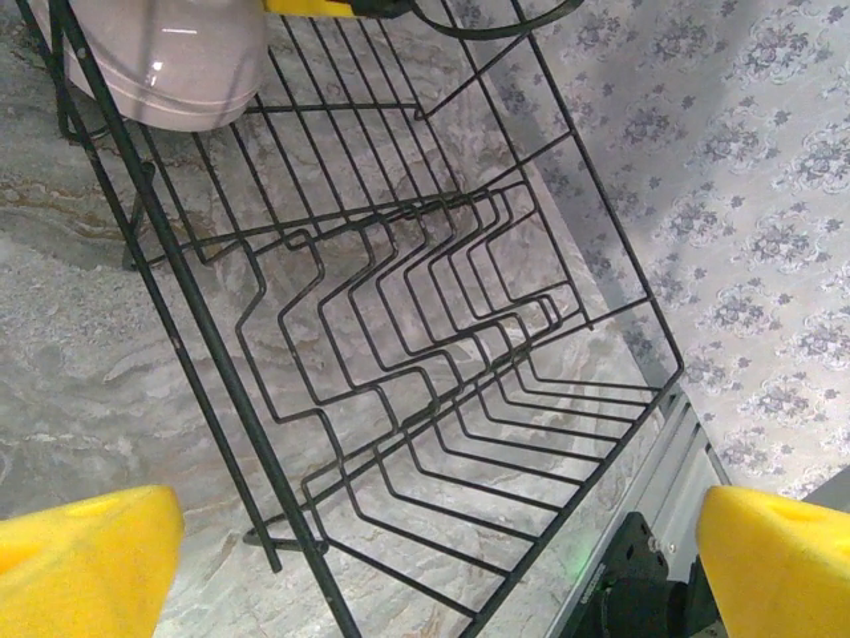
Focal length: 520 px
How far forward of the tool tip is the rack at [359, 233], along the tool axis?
29.8 cm
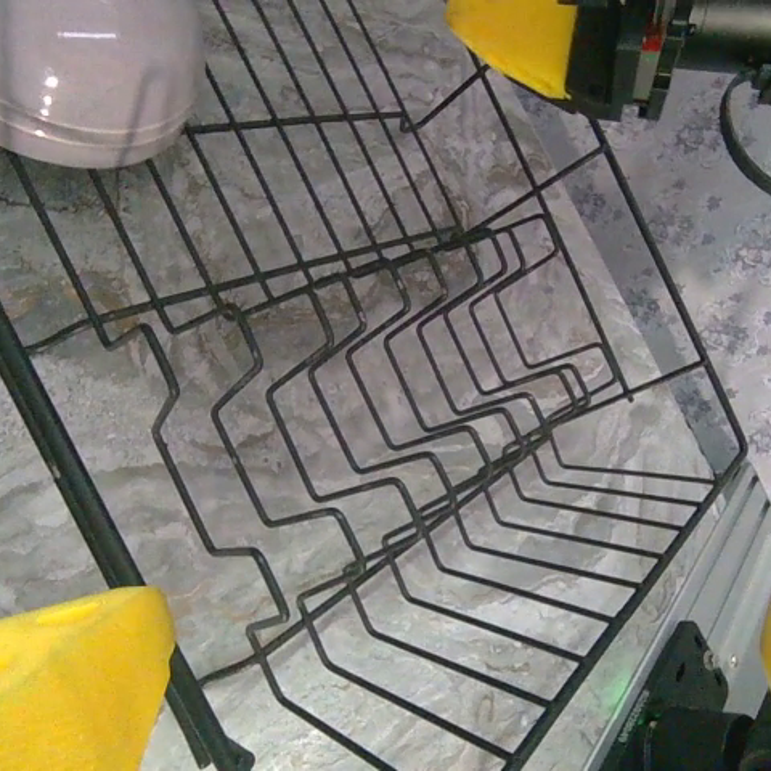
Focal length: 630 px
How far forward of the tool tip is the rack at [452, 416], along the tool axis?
27.3 cm
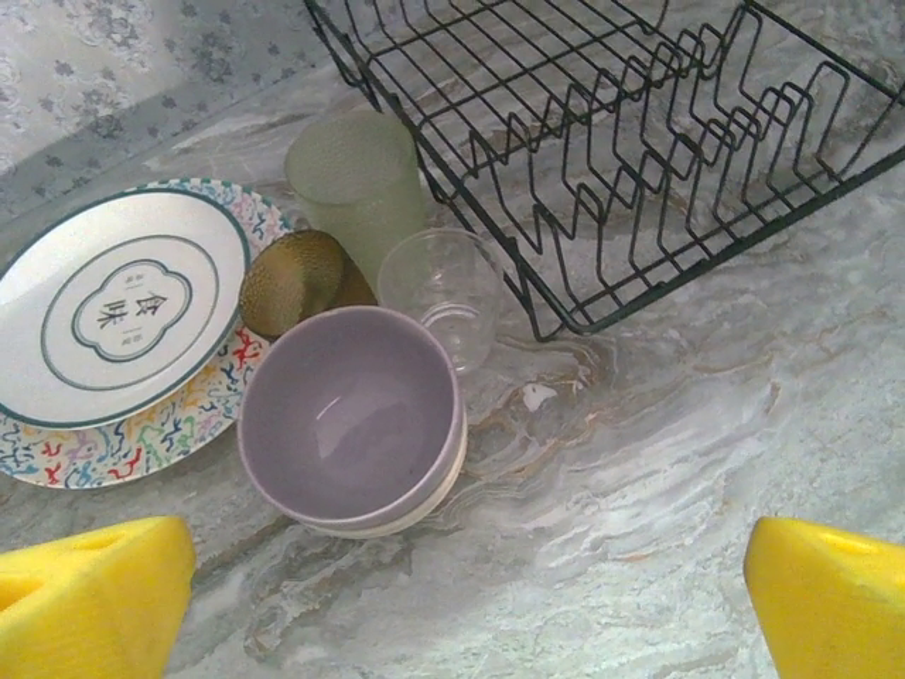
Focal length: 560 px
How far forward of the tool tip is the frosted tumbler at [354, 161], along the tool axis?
27.1 cm
